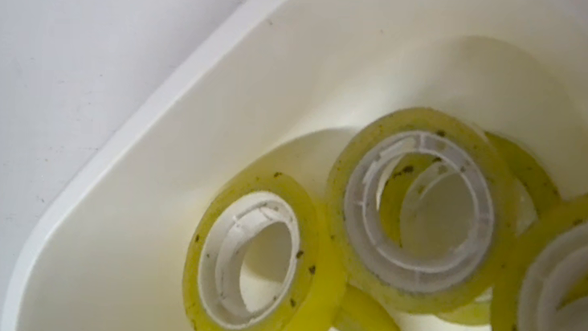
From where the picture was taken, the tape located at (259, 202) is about 6.5 inches away.
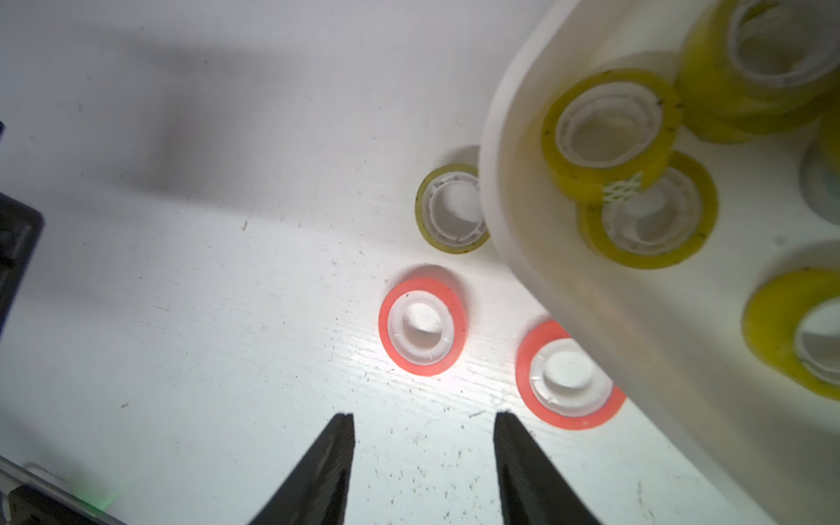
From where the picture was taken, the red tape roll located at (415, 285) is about 6.7 inches away.
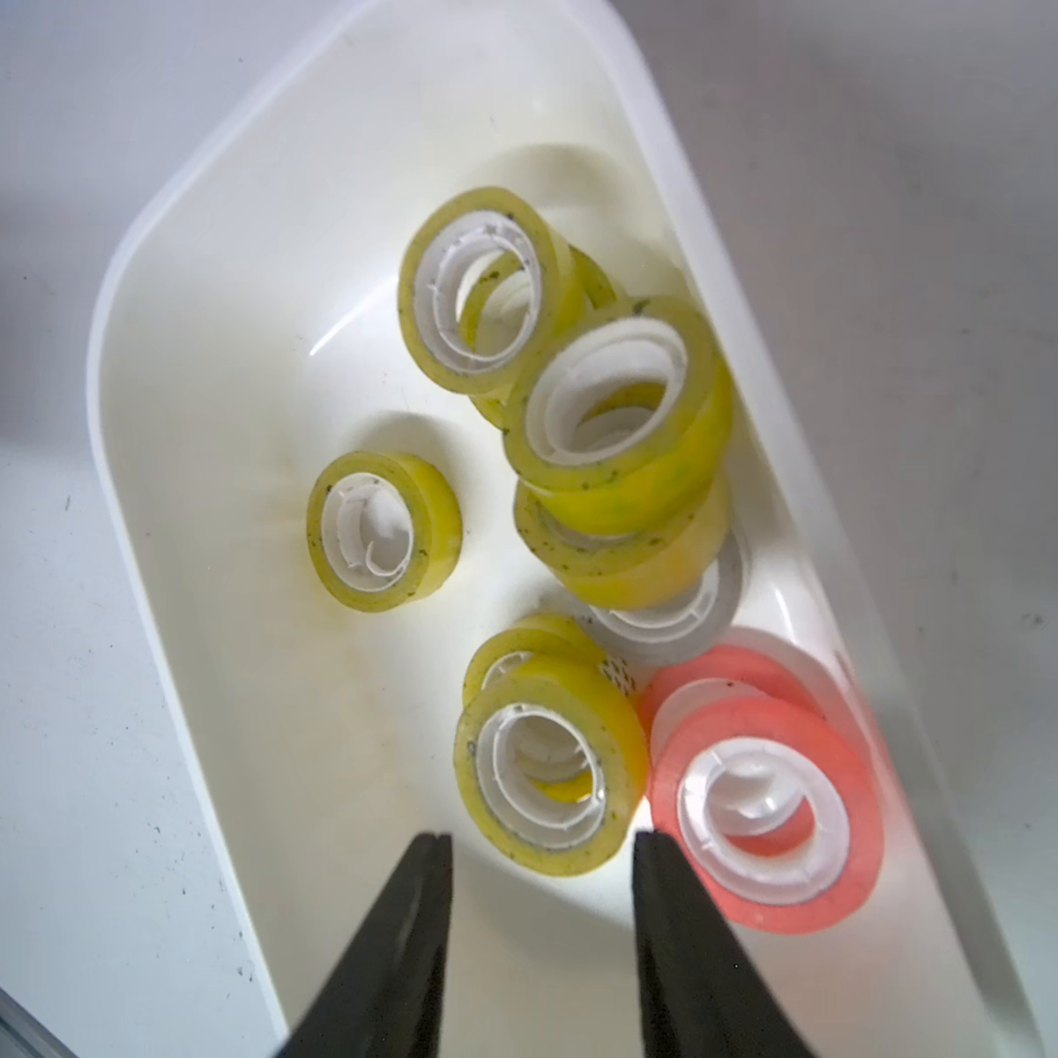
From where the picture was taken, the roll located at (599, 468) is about 4.7 inches away.
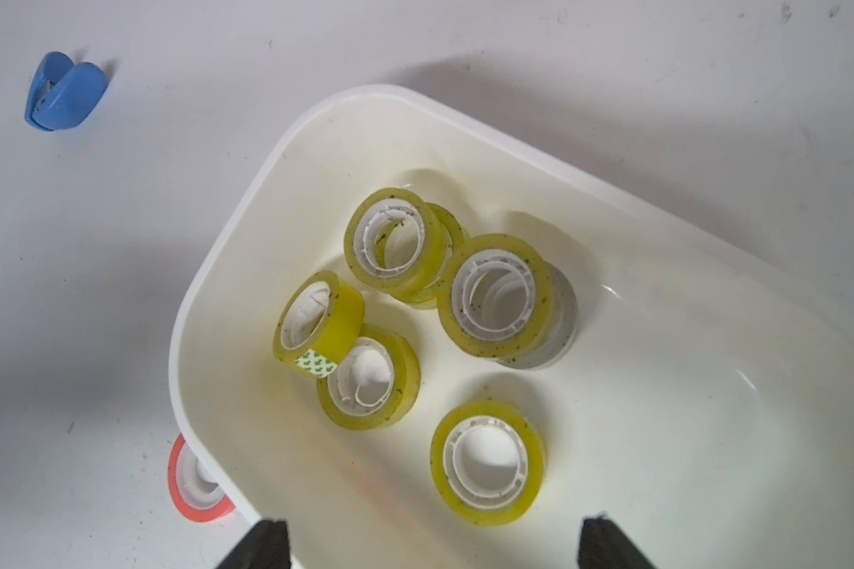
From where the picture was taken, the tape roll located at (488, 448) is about 8.3 inches away.
